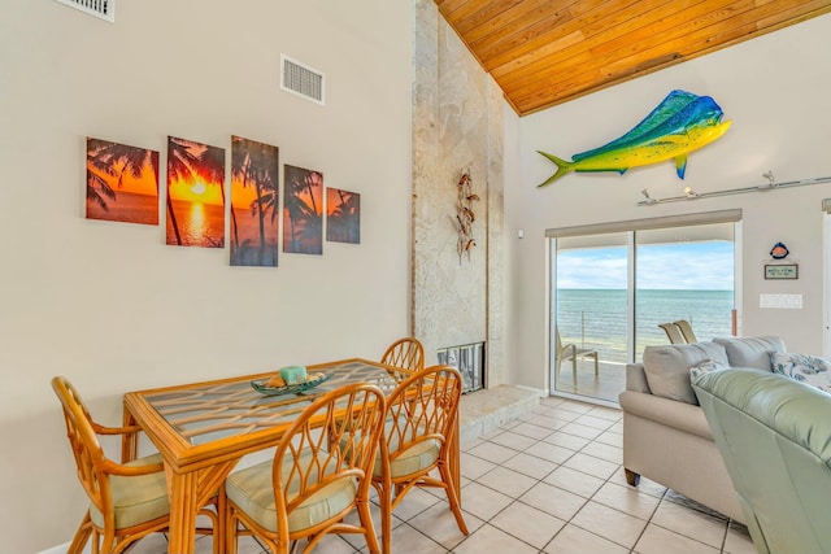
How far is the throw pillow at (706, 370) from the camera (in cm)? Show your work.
Edge pixels: (690, 377), (728, 363)
Actual size ~ 24.6 cm
Size in the image = sqrt((728 - 690)**2 + (377 - 363)**2) = 40 px
Focal length ~ 380 px
Depth = focal length * actual size / size in the image = 380 * 24.6 / 40 = 233.7 cm
